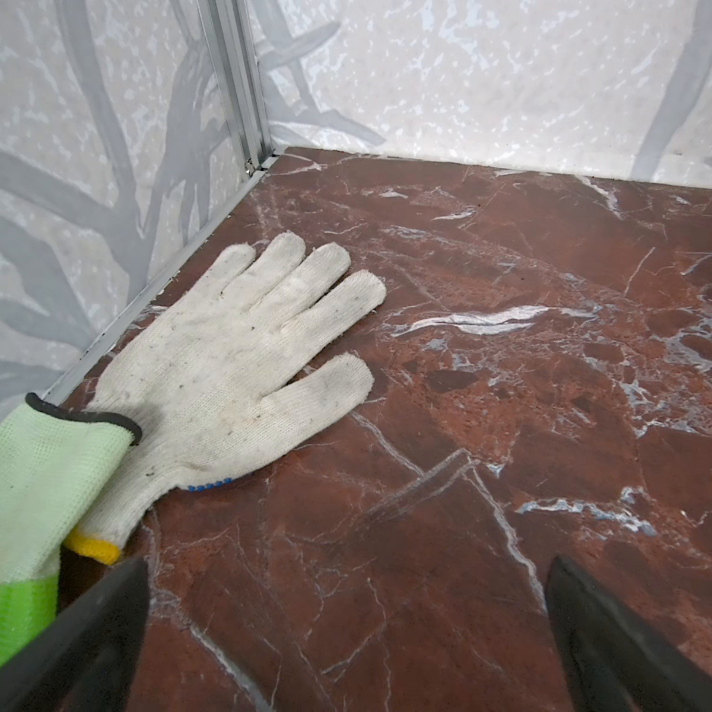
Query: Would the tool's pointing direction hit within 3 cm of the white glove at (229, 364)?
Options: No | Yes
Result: No
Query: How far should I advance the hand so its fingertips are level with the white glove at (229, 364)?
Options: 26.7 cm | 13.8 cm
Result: 13.8 cm
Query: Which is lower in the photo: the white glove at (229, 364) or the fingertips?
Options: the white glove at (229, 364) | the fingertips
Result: the fingertips
